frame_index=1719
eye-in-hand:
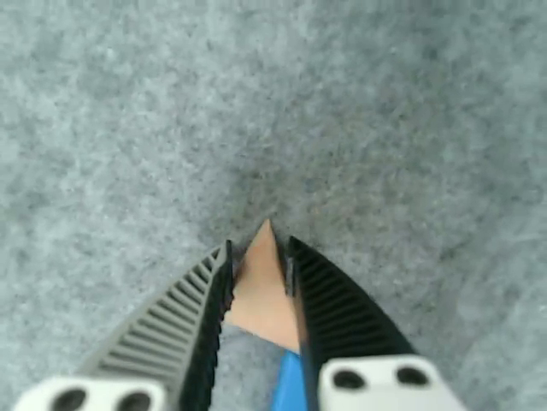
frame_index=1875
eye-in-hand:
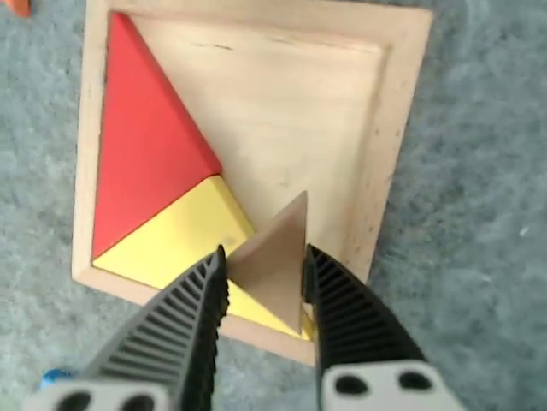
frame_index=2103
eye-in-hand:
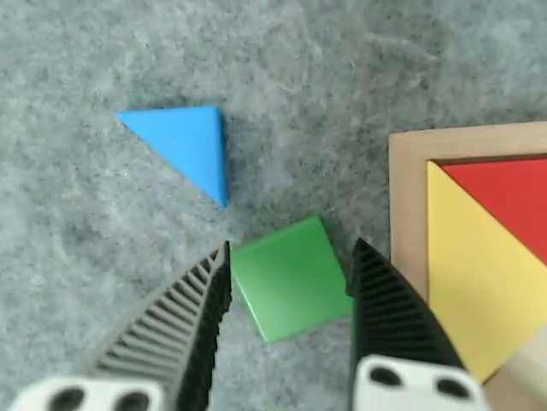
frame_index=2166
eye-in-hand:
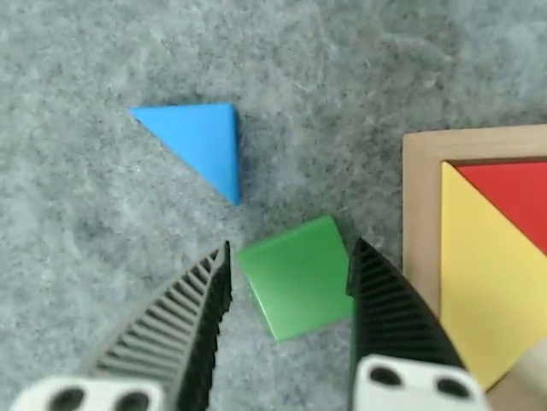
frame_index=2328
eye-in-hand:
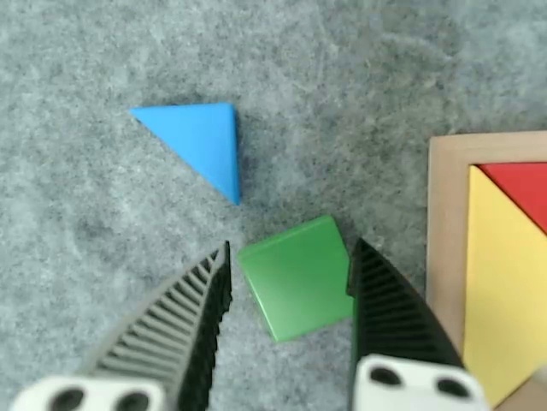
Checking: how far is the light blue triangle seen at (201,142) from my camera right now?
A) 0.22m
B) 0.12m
B)

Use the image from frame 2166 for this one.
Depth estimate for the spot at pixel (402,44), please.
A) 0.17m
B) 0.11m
B)

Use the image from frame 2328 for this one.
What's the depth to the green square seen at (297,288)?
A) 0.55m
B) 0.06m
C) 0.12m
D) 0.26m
C)

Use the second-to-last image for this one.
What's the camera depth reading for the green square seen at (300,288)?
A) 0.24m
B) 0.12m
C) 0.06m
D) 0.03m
B)

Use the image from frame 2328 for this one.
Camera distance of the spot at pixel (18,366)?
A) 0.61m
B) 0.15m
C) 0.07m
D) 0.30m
B)

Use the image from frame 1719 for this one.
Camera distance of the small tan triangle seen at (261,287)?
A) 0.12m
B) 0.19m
A)

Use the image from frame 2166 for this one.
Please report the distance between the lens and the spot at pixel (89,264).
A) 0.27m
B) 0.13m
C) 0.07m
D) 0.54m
B)

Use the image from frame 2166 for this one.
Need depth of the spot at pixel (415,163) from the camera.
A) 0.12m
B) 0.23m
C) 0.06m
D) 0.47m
A)

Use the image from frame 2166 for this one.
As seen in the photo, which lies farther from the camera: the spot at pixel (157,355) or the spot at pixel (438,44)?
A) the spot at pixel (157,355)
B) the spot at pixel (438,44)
B)

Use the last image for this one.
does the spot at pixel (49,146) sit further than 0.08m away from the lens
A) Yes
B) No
A)

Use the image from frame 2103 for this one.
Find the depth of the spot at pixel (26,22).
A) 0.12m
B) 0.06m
A)

